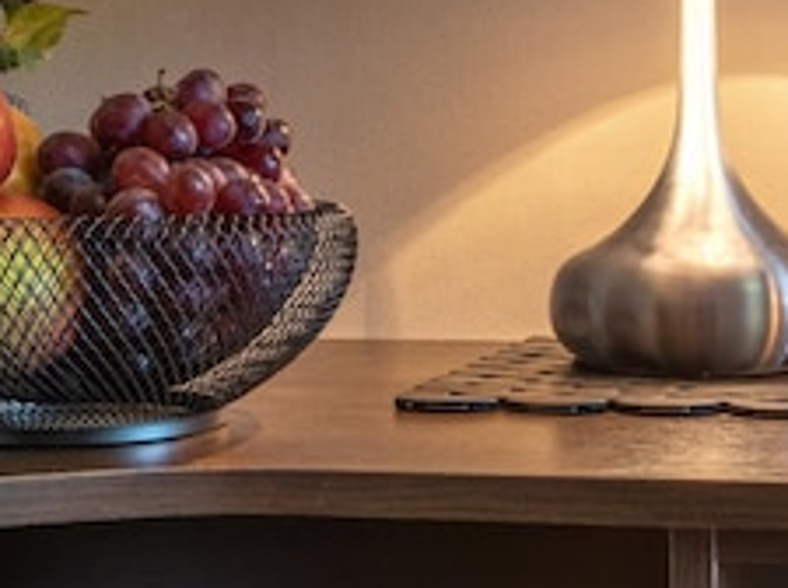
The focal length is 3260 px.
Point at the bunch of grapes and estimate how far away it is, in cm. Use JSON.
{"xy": [176, 264], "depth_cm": 124.0}
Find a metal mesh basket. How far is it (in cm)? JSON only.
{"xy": [68, 316], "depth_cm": 123.2}
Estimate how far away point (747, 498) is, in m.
1.151
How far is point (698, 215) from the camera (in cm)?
142.1
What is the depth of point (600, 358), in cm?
142.6
